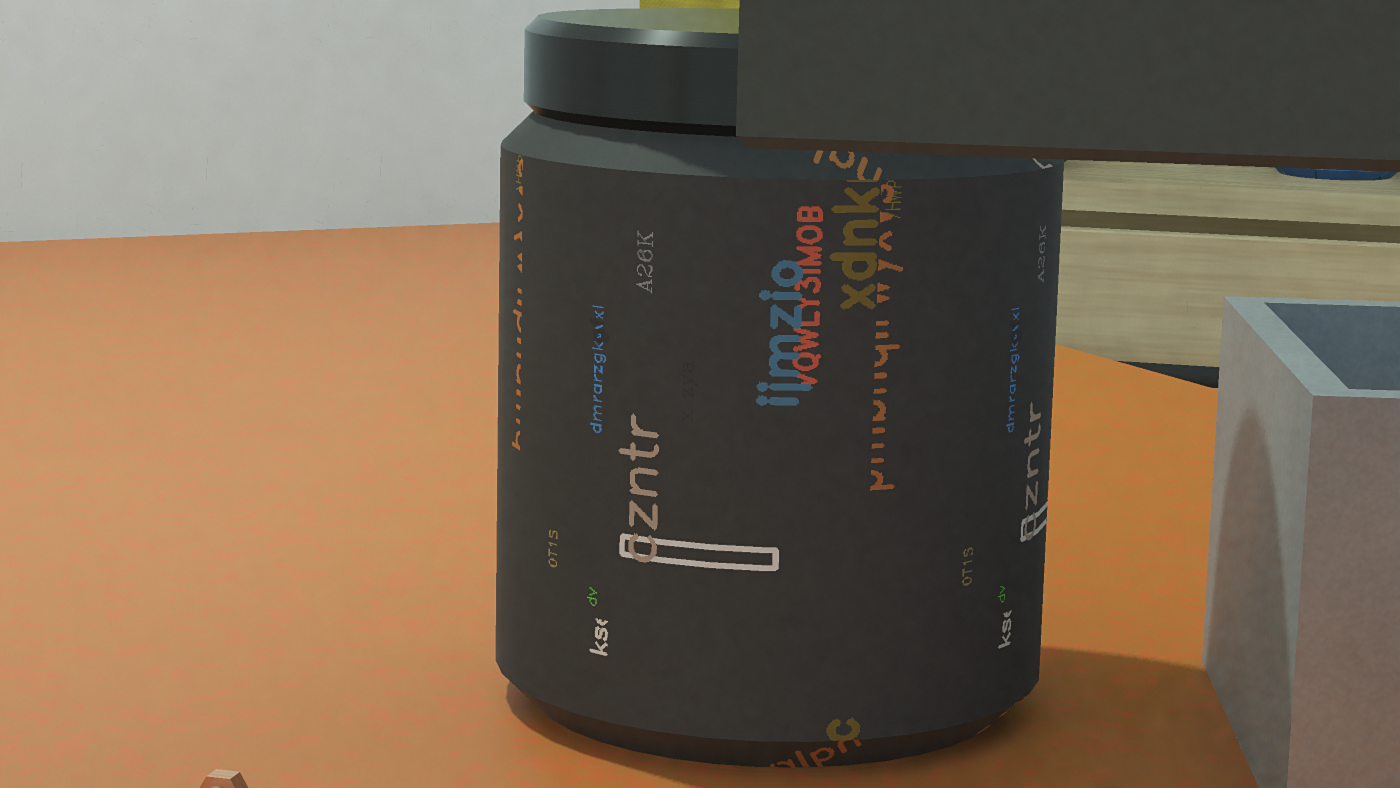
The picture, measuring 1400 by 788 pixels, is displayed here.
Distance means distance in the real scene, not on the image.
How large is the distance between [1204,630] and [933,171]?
4.65 inches

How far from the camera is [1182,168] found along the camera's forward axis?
5.224ft

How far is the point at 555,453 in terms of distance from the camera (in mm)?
409

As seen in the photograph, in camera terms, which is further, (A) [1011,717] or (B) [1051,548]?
(B) [1051,548]

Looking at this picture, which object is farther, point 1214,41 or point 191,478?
point 191,478

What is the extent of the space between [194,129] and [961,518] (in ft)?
2.047

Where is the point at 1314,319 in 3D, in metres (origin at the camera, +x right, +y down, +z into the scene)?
(0.102, -0.012, 0.452)

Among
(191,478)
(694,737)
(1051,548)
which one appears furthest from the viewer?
(191,478)

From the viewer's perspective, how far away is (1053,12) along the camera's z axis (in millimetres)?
207

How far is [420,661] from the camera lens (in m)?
0.458

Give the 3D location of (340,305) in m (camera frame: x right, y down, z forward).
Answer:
(-0.110, -0.027, 0.831)

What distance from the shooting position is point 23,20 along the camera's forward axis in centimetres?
94.2

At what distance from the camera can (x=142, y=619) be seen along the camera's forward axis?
1.574 feet

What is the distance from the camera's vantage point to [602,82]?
1.302 feet

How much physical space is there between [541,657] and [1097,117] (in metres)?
0.225

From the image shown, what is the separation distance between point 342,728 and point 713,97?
11.5 cm

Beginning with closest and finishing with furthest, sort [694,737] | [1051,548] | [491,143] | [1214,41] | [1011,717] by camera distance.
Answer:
1. [1214,41]
2. [694,737]
3. [1011,717]
4. [1051,548]
5. [491,143]

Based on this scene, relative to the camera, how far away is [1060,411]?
2.264ft

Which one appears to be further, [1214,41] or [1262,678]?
[1262,678]

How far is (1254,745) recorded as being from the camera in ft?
1.343

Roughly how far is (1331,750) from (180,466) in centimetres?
30.5

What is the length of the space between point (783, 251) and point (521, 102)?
2.155 ft

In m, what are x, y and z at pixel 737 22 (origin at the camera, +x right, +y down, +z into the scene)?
(0.006, -0.057, 0.418)
